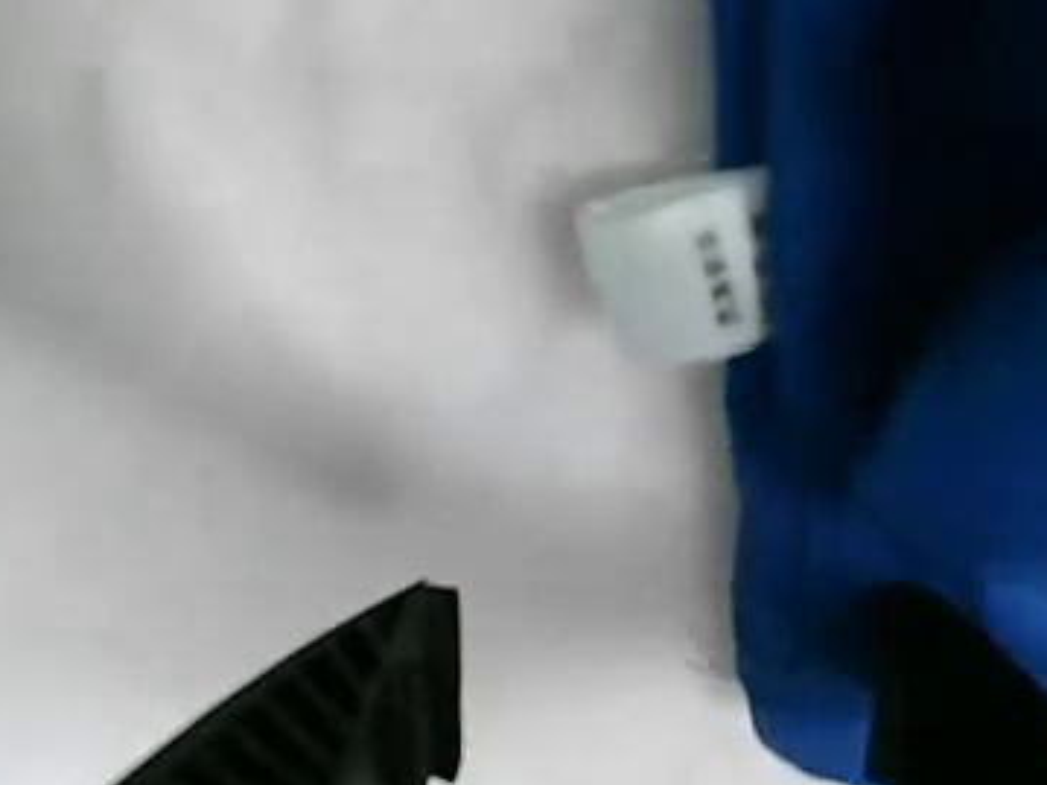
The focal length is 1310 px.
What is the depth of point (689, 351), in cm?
13.0
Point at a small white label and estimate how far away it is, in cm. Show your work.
Location: (680, 264)
Opposite edges: (670, 180), (673, 364)
Span in the image = √((673 - 670)² + (364 - 180)²) = 184 px
Physical span ≈ 1.9 cm
Distance from the camera = focal length · physical span / span in the image = 1310 · 1.9 / 184 = 13.5 cm
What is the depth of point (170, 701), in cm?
18.4
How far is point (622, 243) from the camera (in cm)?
12.3
